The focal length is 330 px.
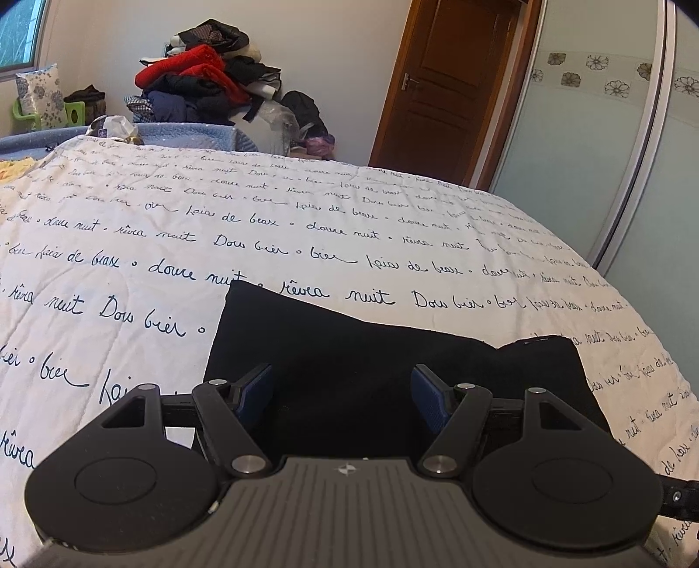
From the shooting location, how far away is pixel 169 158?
1.772ft

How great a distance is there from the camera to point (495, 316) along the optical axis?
31.2cm

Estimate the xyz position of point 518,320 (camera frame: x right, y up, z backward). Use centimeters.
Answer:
(18.2, -2.8, -31.1)

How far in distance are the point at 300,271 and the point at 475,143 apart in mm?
2665

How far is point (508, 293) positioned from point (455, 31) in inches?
102.54

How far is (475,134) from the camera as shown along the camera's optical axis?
2.329 metres

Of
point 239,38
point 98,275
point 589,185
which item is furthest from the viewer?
point 239,38

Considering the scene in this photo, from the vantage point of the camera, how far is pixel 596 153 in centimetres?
80.5

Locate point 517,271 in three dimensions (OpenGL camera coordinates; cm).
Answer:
(23.8, 3.1, -41.1)

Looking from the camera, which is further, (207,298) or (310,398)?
(207,298)

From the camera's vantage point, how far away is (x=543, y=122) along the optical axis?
1067 mm

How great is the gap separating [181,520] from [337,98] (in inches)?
101.18

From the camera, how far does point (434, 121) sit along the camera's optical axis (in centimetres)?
225.0

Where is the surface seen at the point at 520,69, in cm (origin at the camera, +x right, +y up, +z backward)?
(84.4, 109.0, -112.8)

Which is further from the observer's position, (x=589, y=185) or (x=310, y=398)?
(x=589, y=185)

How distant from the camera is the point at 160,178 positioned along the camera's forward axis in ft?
1.453

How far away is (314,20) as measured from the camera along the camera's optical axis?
5.646 ft

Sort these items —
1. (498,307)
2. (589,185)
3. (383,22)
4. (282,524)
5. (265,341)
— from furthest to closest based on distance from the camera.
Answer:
(383,22)
(589,185)
(498,307)
(265,341)
(282,524)

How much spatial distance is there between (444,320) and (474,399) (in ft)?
0.679

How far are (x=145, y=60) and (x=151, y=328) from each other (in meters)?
2.285

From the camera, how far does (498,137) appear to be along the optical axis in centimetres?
134.7

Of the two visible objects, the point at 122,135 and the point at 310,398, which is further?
the point at 122,135

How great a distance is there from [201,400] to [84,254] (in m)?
0.288
